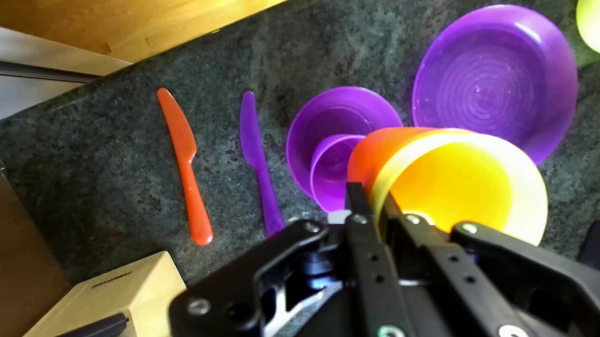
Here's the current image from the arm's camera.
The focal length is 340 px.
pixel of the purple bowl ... 323,110
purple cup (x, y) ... 333,173
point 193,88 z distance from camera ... 0.36 metres
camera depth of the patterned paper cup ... not in this picture
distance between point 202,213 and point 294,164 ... 0.12 metres
